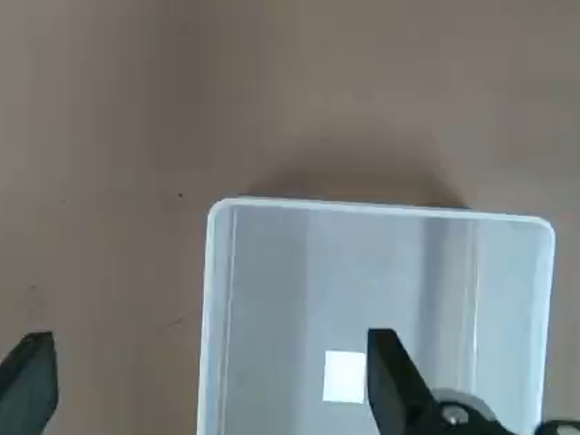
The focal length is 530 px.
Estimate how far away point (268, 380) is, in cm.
46.4
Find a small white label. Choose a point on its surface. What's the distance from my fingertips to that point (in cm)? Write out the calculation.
Where the fingertips would meet: pixel (216, 334), depth ~ 15.6 cm
Small white label: pixel (345, 365), depth ~ 46.2 cm
Ahead = object depth - fingertip depth = 46.2 - 15.6 = 30.6 cm
Right of the fingertips ~ 9.6 cm
Down from the fingertips ~ 13.6 cm
Straight-line distance = sqrt(ahead**2 + right**2 + down**2) = sqrt(30.6**2 + 9.6**2 + 13.6**2) = 34.8 cm
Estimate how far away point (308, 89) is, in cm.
45.8
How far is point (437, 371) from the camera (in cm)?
46.1
